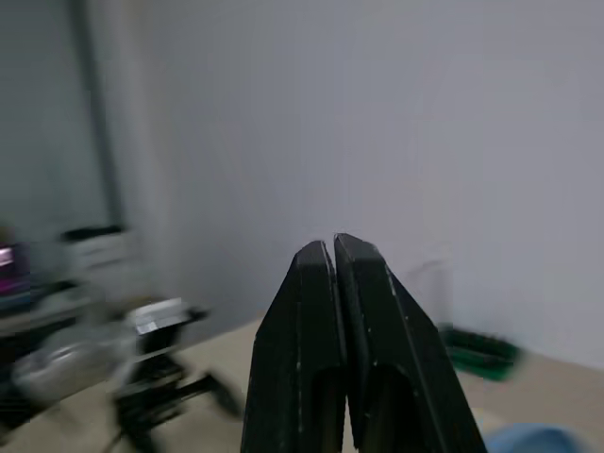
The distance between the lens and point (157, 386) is 0.39 m.
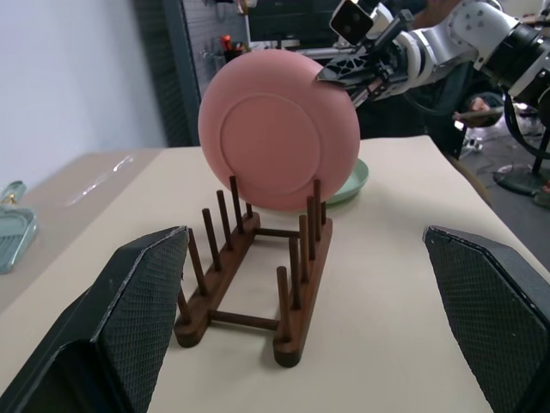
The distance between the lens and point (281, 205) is 0.40 m.
